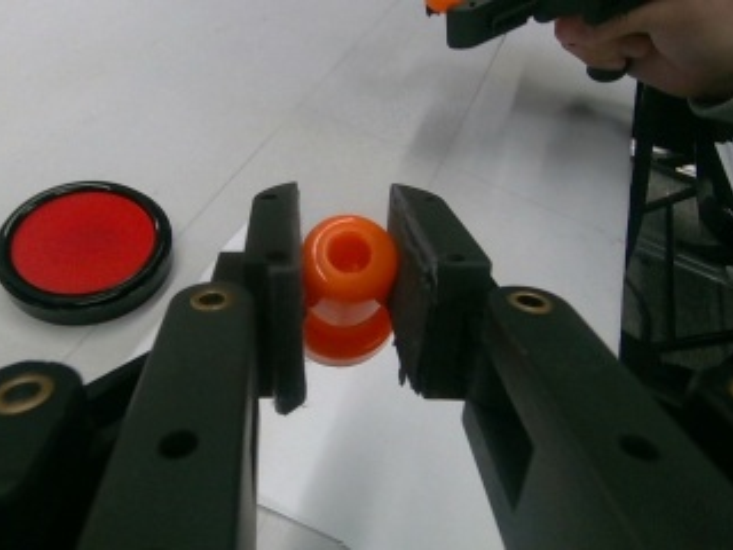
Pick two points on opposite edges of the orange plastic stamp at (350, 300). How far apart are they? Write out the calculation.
Actual span ~ 3.0 cm
Edges: (350, 216), (350, 363)
Span in pixels = 363 - 216 = 147 px
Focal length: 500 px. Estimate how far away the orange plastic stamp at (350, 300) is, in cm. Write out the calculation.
Depth = focal length * actual span / span in pixels = 500 * 3.0 / 147 = 10.2 cm
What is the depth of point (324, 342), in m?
0.102
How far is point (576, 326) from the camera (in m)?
0.068
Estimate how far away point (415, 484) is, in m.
0.174
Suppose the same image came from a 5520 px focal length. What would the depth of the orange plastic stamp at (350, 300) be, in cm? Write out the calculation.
Depth = focal length * actual span / span in pixels = 5520 * 3.0 / 147 = 112.7 cm
